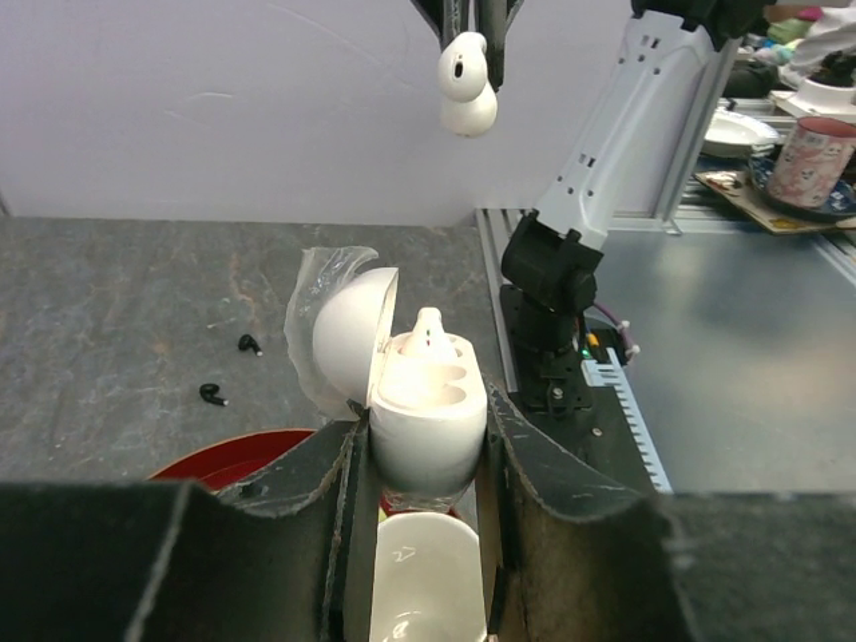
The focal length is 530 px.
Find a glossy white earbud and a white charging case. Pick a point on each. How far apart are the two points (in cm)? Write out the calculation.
Glossy white earbud: at (462, 67), depth ≈ 12.9 cm
White charging case: at (425, 397), depth ≈ 10.8 cm
Difference in the image plane ≈ 7.9 cm
Depth difference = 12.9 - 10.8 = 2.1 cm
Distance = sqrt(difference in the image plane^2 + depth difference^2) = sqrt(7.9^2 + 2.1^2) = 8.2 cm
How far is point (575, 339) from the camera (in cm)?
58.4
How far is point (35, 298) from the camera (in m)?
0.609
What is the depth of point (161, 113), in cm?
69.9
